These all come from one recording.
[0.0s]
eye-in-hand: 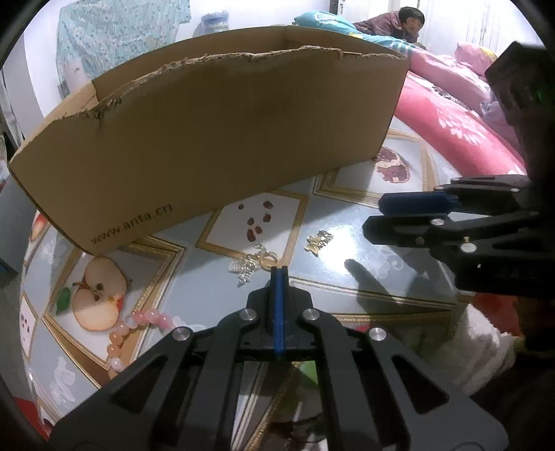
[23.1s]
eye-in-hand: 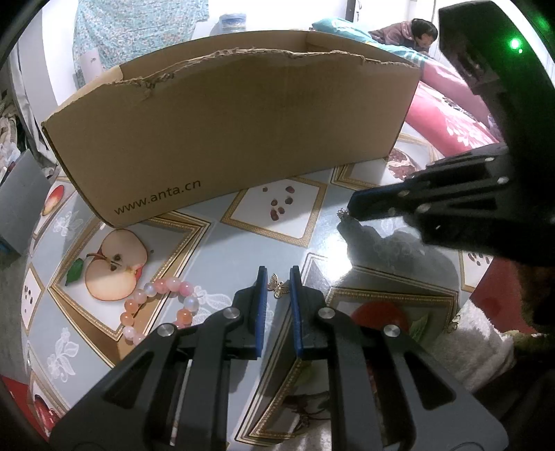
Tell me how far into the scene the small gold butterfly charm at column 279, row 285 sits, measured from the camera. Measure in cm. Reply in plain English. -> 12.7 centimeters, roughly.
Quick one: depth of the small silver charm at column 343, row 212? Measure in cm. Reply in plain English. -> Roughly 16.3 centimeters.
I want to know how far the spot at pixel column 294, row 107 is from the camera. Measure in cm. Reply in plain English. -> 12.7 centimeters, roughly.
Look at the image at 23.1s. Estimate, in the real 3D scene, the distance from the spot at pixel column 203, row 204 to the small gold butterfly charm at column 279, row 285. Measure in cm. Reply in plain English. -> Roughly 8.9 centimeters.
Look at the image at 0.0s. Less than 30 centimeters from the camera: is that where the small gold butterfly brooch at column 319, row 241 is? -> yes
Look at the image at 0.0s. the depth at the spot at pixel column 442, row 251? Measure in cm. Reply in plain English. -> 7.8 centimeters.
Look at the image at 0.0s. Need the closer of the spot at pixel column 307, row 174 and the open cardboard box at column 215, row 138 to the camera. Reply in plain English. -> The open cardboard box at column 215, row 138.
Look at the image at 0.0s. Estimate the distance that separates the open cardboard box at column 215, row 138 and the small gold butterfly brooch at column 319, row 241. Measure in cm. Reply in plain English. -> They're about 9.4 centimeters apart.
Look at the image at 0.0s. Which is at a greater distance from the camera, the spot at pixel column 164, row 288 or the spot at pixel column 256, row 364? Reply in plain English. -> The spot at pixel column 164, row 288 is deeper.
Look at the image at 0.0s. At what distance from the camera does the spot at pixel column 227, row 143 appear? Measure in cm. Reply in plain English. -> 11.7 centimeters or so.
